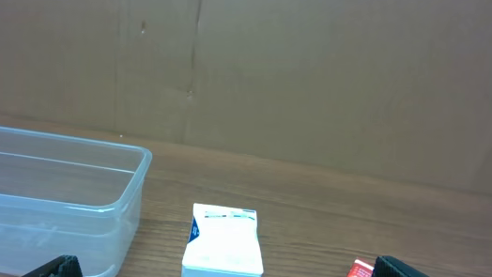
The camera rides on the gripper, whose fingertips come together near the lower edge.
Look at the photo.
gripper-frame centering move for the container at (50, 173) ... 21.7 cm to the left; 10.1 cm down
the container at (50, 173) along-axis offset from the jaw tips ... 26.7 cm
